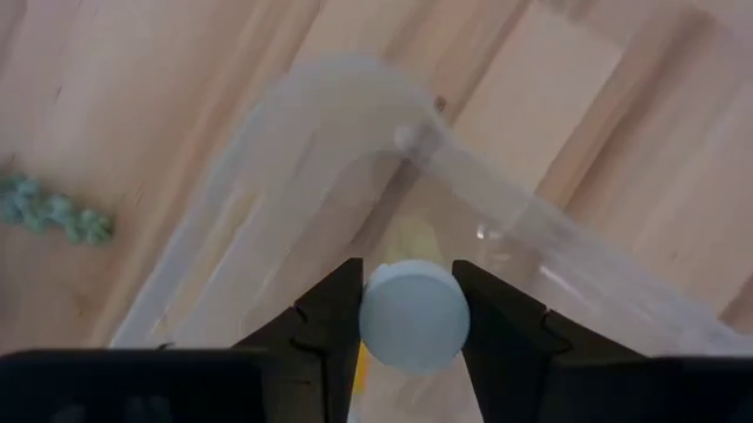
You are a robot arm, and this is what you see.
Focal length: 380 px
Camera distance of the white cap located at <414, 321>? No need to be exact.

Close to 0.08 m.

